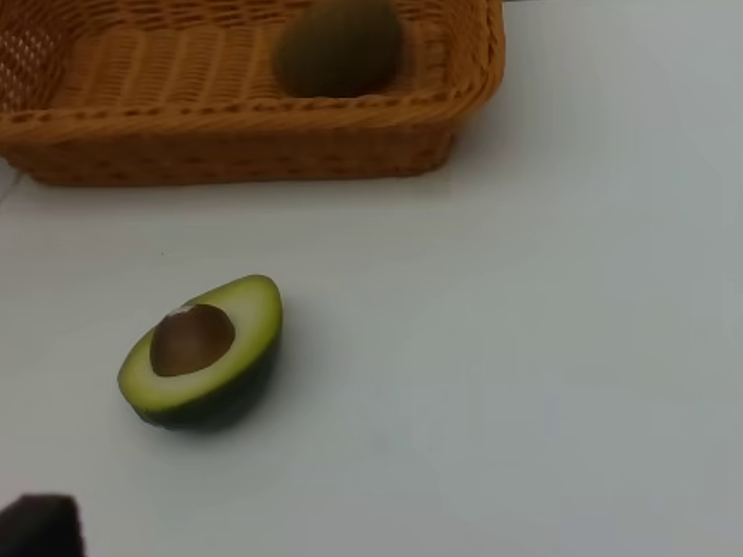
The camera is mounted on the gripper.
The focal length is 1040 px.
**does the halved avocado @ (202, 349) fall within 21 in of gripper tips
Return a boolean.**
true

